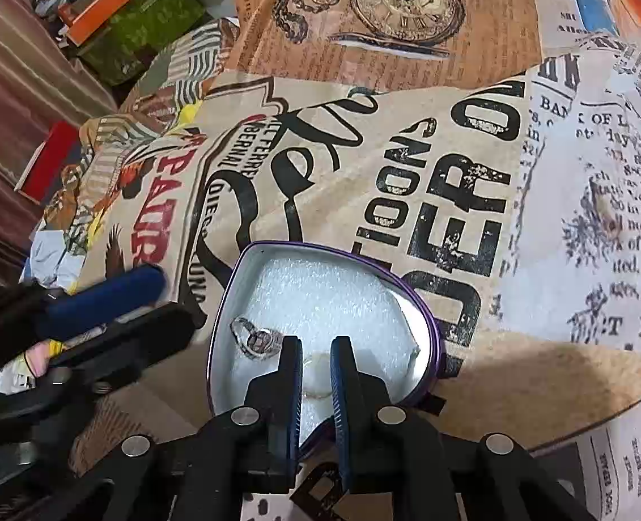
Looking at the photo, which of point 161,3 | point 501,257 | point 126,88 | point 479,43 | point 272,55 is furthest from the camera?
point 126,88

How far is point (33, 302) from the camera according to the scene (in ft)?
0.352

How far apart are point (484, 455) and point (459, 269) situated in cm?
10.1

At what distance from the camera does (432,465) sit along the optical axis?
62 millimetres

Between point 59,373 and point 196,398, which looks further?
point 196,398

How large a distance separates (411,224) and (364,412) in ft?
0.348

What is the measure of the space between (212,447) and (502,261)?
5.46 inches

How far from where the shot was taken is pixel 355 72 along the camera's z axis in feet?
1.037

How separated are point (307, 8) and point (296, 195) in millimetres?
281

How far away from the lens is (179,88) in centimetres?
74.6

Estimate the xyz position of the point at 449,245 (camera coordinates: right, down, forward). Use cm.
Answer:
(6.1, -0.7, 15.8)

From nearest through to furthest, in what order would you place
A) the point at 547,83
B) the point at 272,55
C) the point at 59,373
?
1. the point at 59,373
2. the point at 547,83
3. the point at 272,55

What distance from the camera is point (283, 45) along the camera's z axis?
339 millimetres

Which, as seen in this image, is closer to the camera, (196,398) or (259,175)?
(196,398)

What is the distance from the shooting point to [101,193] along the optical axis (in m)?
0.639

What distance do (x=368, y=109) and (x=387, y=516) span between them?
0.263 meters

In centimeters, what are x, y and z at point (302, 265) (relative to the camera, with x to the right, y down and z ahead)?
(-0.8, 0.2, 15.9)

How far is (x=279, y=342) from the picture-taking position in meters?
0.151

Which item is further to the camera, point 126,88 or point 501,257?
point 126,88

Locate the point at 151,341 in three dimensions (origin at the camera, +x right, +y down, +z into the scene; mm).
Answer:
(-54, 26, 100)

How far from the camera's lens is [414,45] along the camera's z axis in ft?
1.010

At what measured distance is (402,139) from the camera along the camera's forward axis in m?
0.182

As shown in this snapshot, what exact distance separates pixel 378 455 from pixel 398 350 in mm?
65
